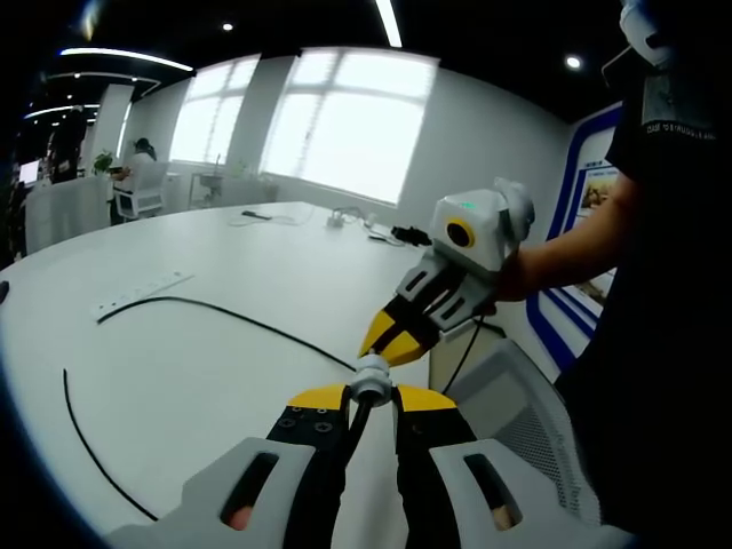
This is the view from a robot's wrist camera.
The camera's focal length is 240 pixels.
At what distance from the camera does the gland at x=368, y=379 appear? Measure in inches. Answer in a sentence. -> Looking through the camera, the gland at x=368, y=379 is about 4.4 inches away.
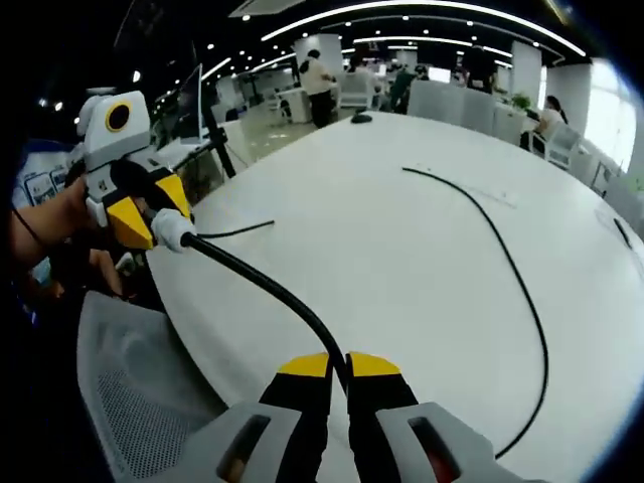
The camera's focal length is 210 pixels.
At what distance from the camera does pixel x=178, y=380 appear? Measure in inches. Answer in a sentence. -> Looking through the camera, pixel x=178, y=380 is about 7.4 inches away.
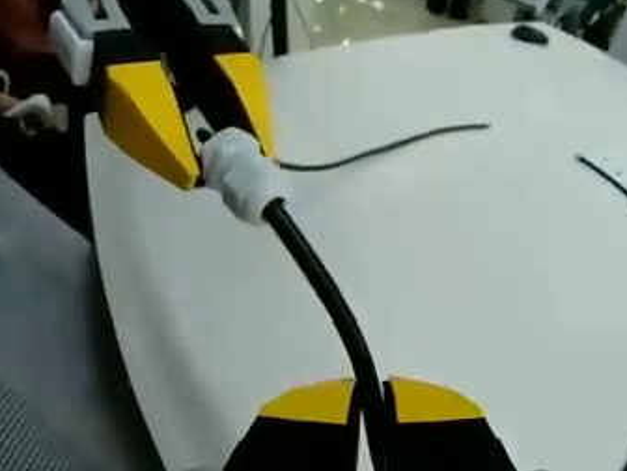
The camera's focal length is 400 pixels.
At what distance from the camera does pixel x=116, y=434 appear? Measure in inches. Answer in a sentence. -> Looking through the camera, pixel x=116, y=434 is about 9.2 inches away.
